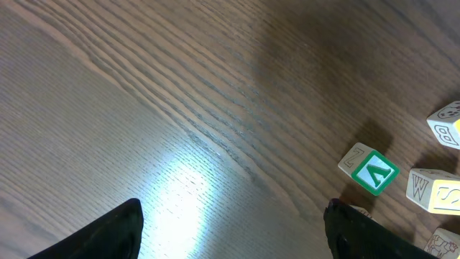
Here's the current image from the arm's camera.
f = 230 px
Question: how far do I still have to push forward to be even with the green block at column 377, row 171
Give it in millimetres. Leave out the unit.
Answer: 89

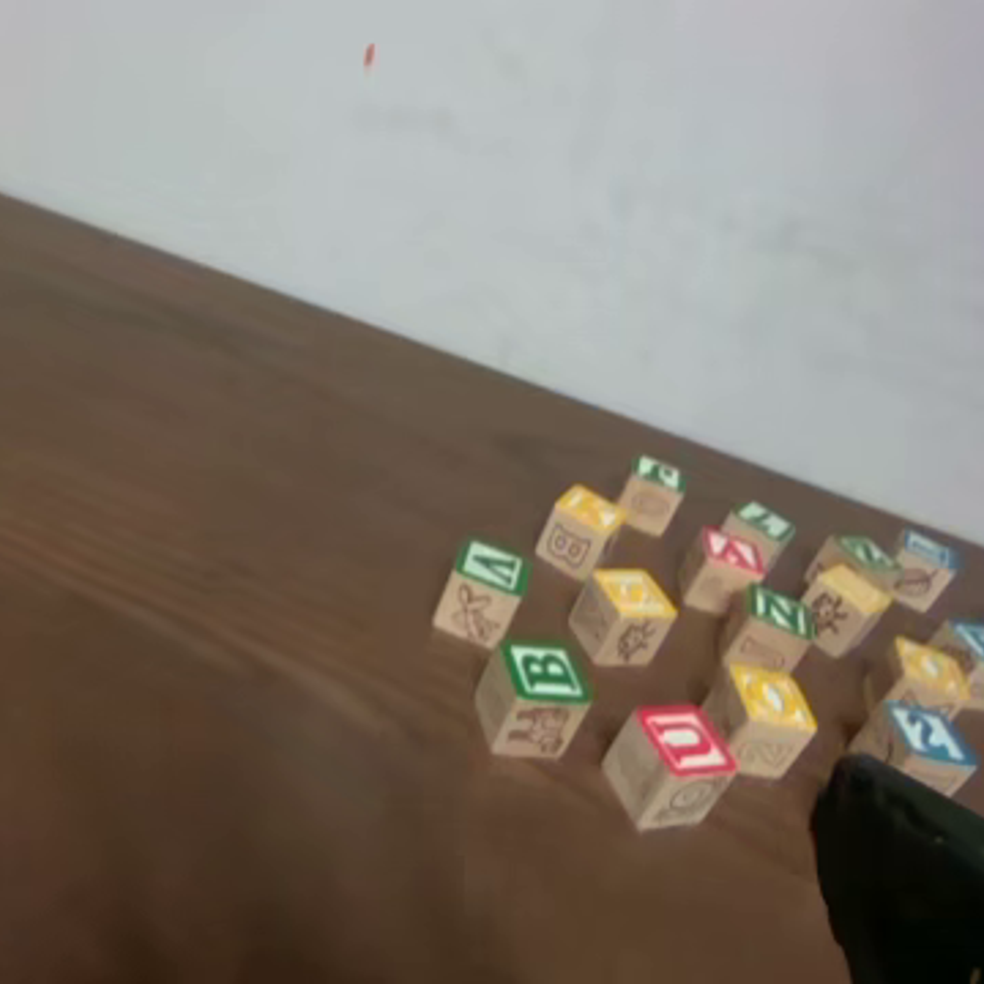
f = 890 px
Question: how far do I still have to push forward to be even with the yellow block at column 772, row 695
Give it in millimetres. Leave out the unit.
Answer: 208

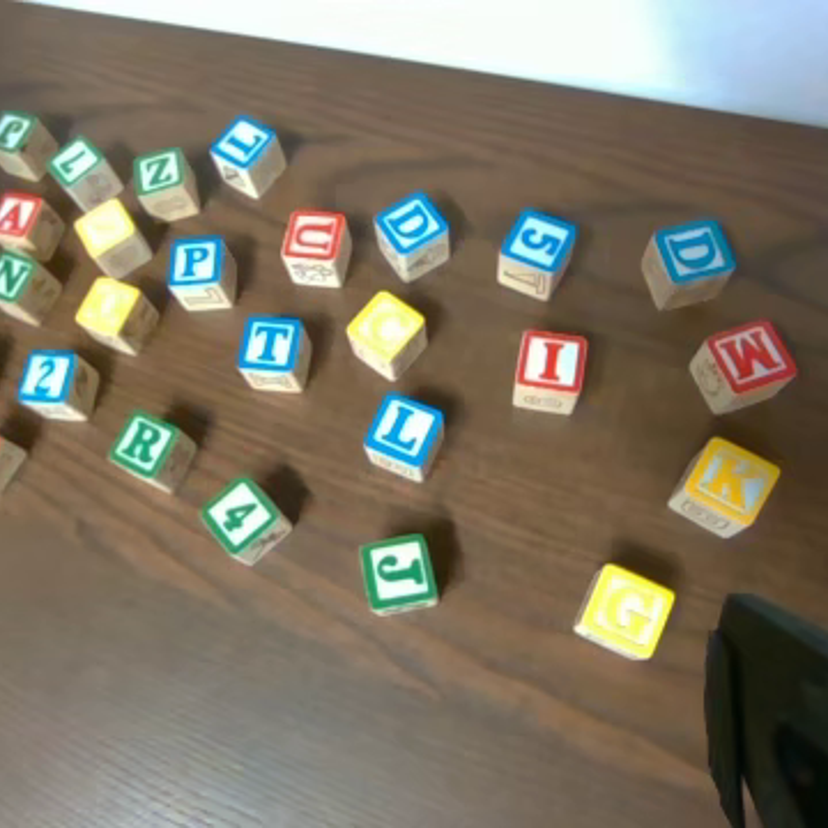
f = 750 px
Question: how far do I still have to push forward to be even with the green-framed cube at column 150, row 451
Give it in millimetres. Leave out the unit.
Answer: 266

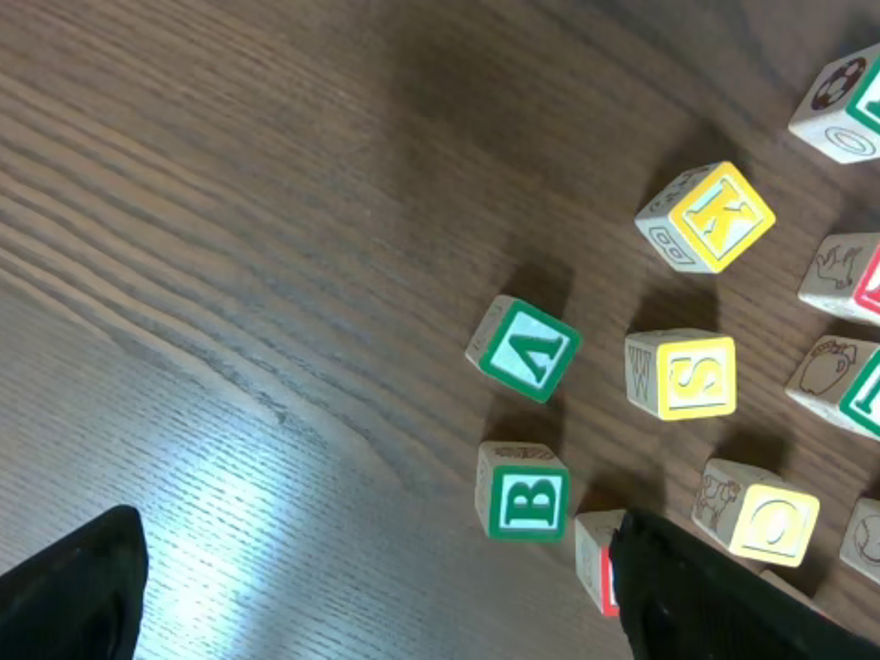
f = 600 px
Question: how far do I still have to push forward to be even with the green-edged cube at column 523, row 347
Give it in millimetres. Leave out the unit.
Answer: 127

